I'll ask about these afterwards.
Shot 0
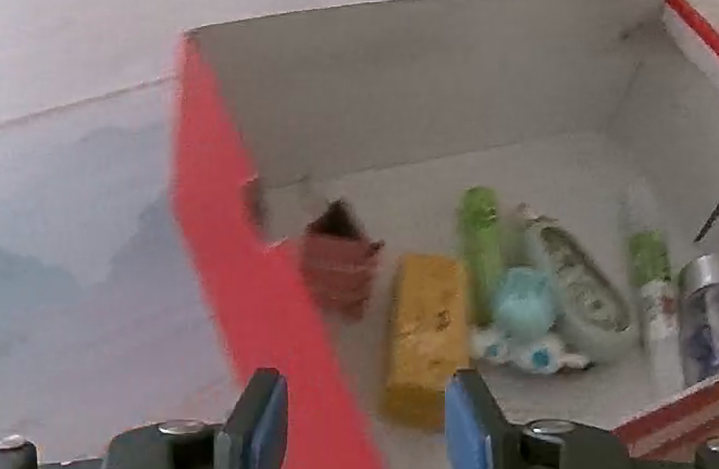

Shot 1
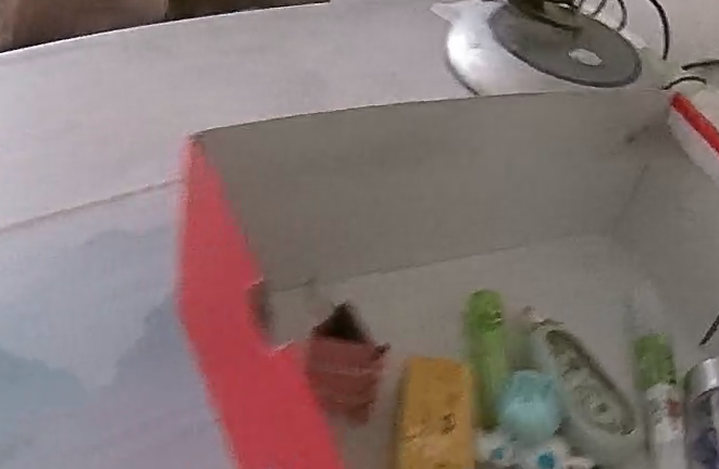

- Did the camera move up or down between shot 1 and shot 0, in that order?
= down
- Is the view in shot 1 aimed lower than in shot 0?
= no
